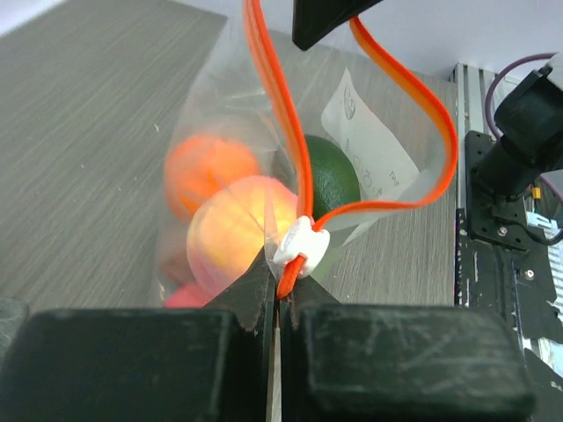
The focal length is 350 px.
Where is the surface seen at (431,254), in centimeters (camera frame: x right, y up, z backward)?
(16.7, -4.7, -38.3)

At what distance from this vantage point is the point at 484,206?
42.5 centimetres

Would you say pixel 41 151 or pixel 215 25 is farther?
pixel 215 25

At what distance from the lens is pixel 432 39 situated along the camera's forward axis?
2.049 feet

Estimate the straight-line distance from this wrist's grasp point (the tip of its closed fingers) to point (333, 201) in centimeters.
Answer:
9.5

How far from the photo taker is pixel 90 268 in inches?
12.77

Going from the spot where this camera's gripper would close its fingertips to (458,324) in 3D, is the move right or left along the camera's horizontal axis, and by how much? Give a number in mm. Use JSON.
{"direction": "right", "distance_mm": 20}

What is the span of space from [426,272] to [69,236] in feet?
1.214

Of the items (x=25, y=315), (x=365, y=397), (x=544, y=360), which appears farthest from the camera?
(x=544, y=360)

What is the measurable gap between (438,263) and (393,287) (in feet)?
0.217

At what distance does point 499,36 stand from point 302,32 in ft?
1.832

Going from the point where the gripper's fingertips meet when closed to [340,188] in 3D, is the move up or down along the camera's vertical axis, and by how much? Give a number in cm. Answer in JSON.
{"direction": "up", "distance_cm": 3.3}

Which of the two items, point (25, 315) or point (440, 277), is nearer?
point (25, 315)

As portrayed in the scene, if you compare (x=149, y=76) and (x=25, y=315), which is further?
(x=149, y=76)

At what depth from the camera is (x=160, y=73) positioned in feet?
1.693

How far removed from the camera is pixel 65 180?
1.246 ft

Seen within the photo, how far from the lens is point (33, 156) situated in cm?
39.5

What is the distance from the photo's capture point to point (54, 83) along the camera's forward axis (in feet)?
1.549

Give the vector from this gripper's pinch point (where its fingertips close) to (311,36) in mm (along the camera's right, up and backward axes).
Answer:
(22, 133, -77)

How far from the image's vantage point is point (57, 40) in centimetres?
53.4

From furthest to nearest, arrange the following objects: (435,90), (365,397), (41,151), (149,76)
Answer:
(435,90) > (149,76) > (41,151) > (365,397)

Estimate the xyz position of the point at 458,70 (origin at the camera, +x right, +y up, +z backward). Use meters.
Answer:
(0.328, 0.263, -0.633)

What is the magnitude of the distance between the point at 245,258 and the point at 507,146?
0.365 meters

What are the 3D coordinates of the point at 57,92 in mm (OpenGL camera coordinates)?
(-304, 162, -462)

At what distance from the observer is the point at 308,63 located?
584 mm

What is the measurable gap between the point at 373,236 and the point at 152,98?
352 millimetres

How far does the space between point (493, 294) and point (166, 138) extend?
0.419 meters
